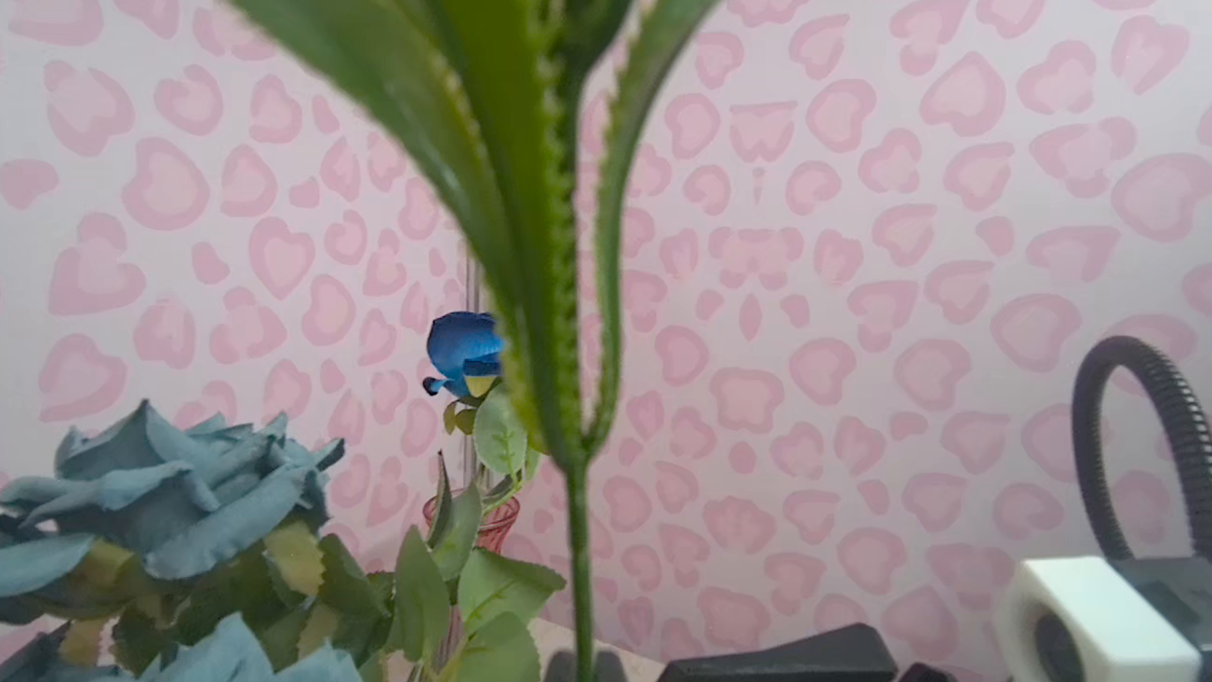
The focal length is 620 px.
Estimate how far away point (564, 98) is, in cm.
7.2
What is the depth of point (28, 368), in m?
0.461
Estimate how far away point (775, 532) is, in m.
0.755
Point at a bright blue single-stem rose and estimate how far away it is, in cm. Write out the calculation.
Location: (464, 344)
Endpoints: (460, 396), (467, 312)
Span in pixels = √((467 - 460)² + (396 - 312)²) = 84 px
Real span ≈ 3.9 cm
Depth = focal length × real span / span in pixels = 620 × 3.9 / 84 = 28.8 cm
